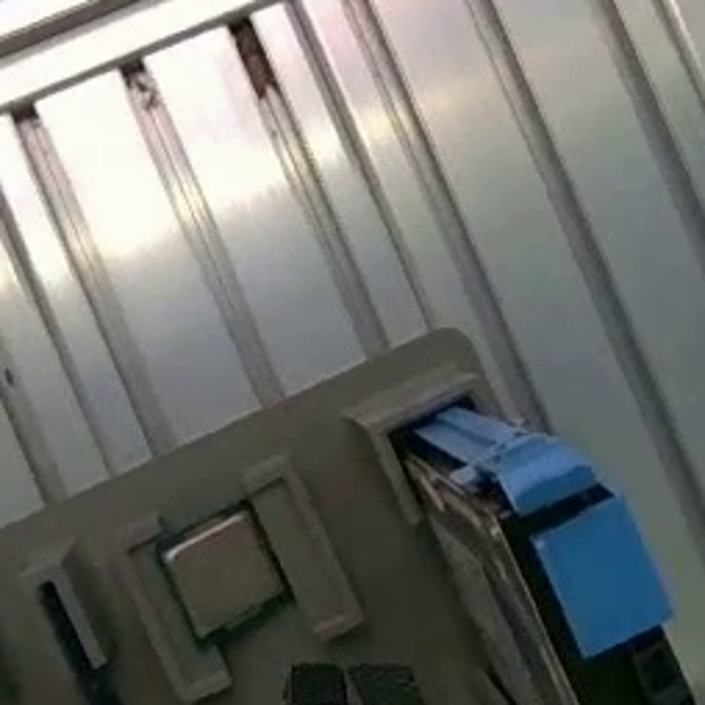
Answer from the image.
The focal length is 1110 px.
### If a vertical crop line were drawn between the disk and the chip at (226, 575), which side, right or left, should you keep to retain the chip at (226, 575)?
left

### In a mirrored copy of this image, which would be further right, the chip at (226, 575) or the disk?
the chip

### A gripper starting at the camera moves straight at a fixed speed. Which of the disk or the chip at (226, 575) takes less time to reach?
the disk

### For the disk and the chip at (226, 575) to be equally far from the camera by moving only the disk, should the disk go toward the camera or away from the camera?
away from the camera

